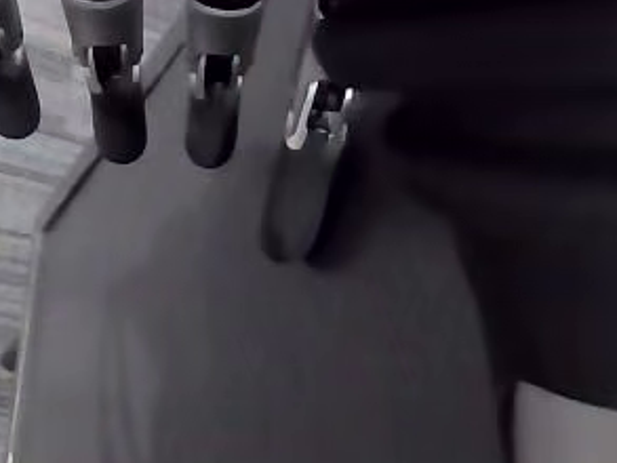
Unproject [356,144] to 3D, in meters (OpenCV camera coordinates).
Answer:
(0.009, -0.017, 0.125)

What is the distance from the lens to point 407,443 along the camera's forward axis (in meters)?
0.097

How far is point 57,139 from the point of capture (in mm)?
686

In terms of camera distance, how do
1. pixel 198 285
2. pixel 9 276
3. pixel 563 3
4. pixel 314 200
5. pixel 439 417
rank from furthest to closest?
pixel 9 276, pixel 198 285, pixel 314 200, pixel 439 417, pixel 563 3

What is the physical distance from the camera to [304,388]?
0.120m

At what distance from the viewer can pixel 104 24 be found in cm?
12.0

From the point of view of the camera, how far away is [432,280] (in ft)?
0.326

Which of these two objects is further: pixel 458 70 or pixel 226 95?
pixel 226 95

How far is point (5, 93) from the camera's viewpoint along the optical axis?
140 millimetres

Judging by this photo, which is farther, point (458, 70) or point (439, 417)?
point (439, 417)

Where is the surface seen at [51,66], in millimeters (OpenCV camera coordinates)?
(-293, -188, 703)

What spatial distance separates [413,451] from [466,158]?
0.187 feet

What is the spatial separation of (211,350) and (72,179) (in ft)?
0.673

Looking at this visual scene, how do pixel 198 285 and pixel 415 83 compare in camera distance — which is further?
pixel 198 285

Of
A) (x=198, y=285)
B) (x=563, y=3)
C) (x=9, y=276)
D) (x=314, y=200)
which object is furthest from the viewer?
(x=9, y=276)

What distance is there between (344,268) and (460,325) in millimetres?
29

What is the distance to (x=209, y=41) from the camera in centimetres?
11.6

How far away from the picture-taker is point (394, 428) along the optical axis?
0.099 meters

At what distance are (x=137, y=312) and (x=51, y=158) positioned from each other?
0.528 m

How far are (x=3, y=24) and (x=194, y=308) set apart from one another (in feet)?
0.278

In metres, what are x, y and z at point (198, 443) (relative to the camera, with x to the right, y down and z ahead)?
(-0.027, 0.052, 0.154)

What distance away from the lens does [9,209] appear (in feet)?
2.082

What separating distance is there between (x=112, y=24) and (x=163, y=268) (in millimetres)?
93
